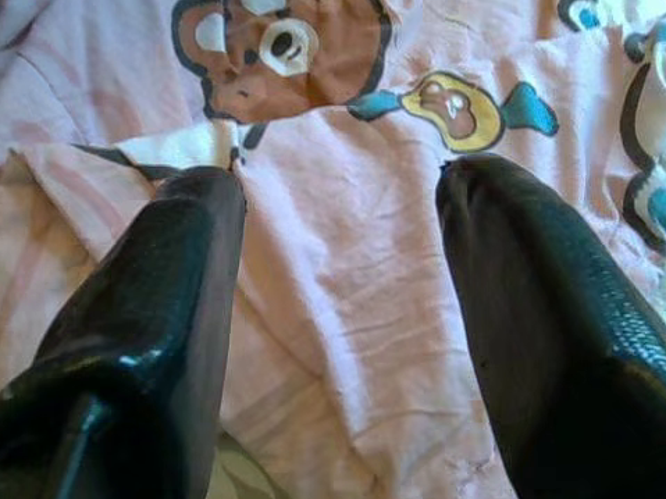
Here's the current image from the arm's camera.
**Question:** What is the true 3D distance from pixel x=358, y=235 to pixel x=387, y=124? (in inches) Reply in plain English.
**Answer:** About 3.2 inches, straight-line.

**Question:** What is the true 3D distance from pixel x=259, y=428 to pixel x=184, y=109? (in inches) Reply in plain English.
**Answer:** About 8.6 inches, straight-line.

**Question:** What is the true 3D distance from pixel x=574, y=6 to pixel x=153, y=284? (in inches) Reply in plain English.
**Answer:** About 18.7 inches, straight-line.

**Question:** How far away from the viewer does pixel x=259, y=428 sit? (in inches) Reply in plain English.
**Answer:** It's 11.1 inches away.

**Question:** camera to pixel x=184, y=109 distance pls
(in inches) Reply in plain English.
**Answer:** That's 14.7 inches.

